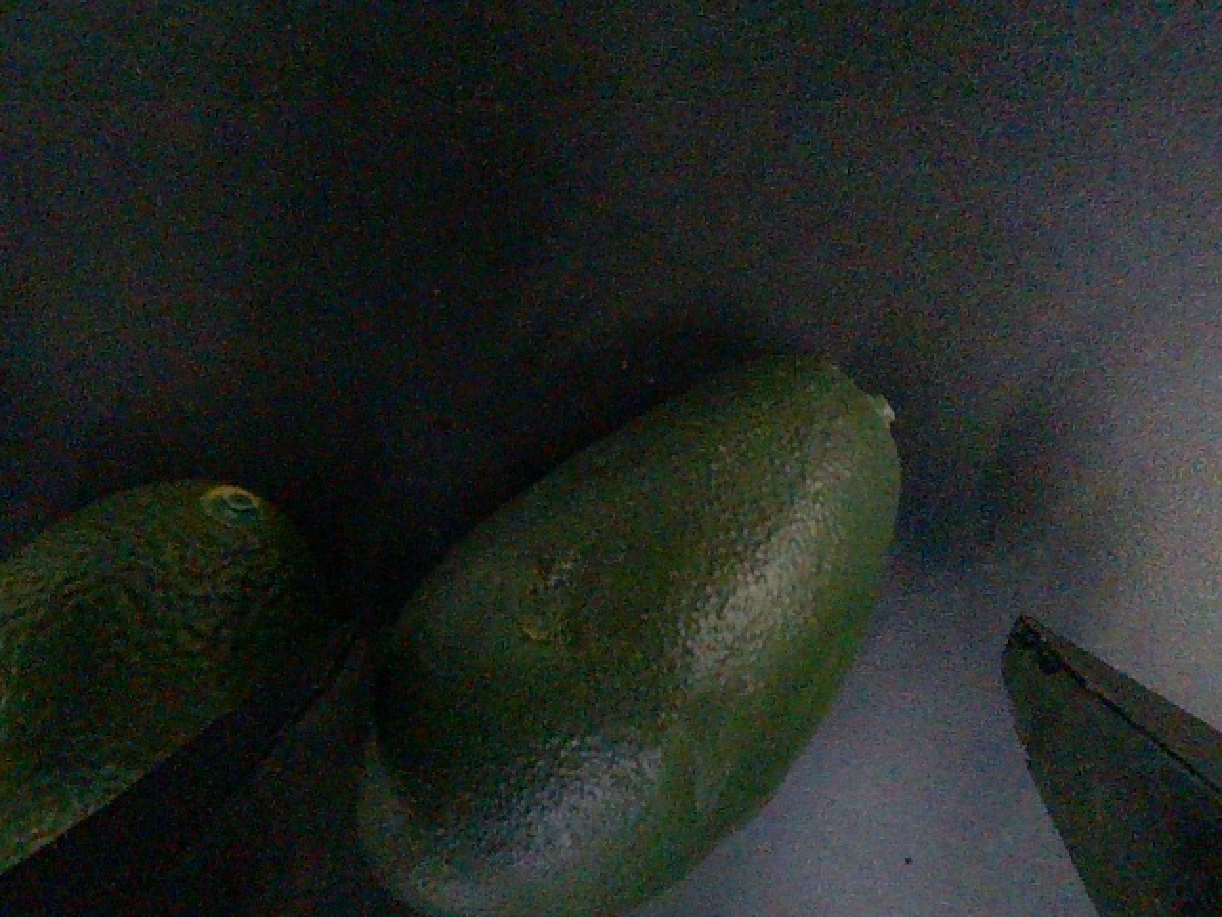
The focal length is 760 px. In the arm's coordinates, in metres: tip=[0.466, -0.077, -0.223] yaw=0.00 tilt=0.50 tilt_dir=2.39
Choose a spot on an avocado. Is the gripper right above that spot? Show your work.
Avocado: pixel (632, 669)
Going straight down, the gripper lands at: (671, 638)
Offset right in the picture ≈ 0.001 m
Offset up in the picture ≈ 0.003 m
Picture right, in the arm's axes = (cos(yaw), sin(yaw)) = (cos(0.00), sin(0.00)) = (1.000, 0.000)
Picture up, in the arm's axes = (-sin(yaw), cos(yaw)) = (0.000, 1.000)
Move = offset right × picture right + offset up × picture up = 0.001 × (1.000, 0.000) + 0.003 × (0.000, 1.000) = (0.001, 0.003) m
Target = tip + move = (0.466, -0.077) + (0.001, 0.003) = (0.467, -0.074) m
Length of the move = √(0.001² + 0.003²) = 0.003 m
Lined up (within 0.02 m)? 0.003 < 0.02, so yes
